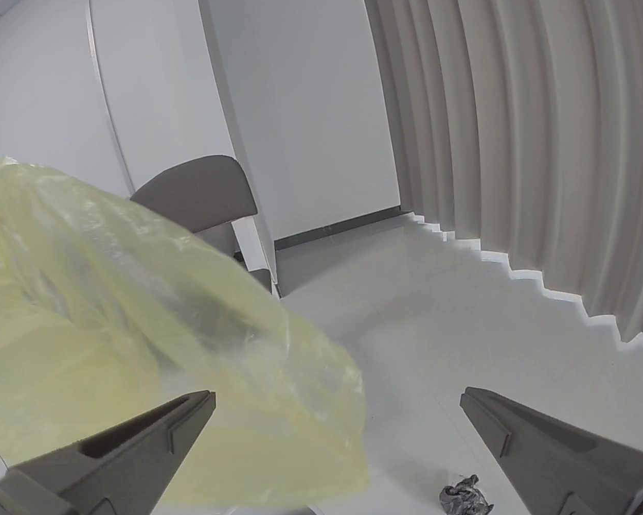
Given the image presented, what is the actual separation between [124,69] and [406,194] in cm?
241.8

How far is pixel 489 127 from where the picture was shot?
40.74 inches

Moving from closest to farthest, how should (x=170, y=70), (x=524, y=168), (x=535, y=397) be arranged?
(x=535, y=397) < (x=524, y=168) < (x=170, y=70)

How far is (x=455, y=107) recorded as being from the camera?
118.8 centimetres

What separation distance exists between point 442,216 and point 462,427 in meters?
1.35

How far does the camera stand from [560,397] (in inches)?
21.49

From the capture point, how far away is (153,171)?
1.77 m

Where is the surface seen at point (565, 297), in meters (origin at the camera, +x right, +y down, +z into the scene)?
(1.030, 0.168, 0.857)

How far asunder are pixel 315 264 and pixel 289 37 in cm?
166.3

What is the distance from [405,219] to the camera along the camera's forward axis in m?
2.18

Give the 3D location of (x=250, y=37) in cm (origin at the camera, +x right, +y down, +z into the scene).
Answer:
(-52.8, -157.4, 156.3)

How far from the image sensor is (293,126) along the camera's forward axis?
186.0 cm

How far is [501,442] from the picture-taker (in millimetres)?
61

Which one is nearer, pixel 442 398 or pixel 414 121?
pixel 442 398

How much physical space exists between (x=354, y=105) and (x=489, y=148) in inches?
45.15

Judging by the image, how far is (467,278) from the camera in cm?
122.5

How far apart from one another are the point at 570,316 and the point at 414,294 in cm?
70.1

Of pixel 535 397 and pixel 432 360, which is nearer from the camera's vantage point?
pixel 535 397

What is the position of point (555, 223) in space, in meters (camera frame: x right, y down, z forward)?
(0.910, -0.138, 0.813)

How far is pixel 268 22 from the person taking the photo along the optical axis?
1533 millimetres

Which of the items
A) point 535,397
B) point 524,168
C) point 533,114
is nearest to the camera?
point 535,397

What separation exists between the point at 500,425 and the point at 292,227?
83.18 inches
